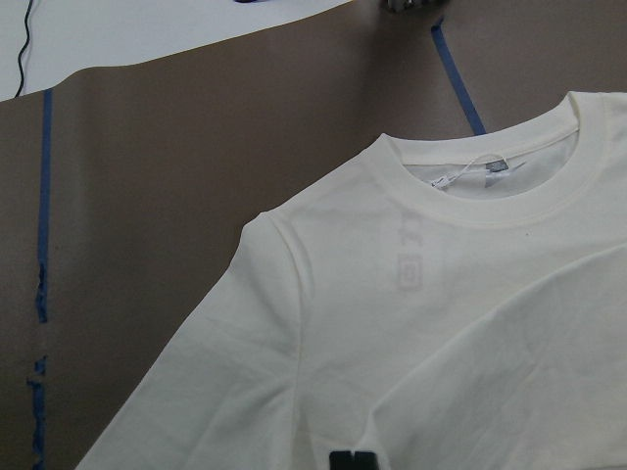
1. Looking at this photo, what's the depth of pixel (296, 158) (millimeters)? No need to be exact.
407 mm
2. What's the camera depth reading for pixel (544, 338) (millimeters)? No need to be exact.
316 mm
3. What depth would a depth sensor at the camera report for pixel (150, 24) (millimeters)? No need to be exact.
650 mm
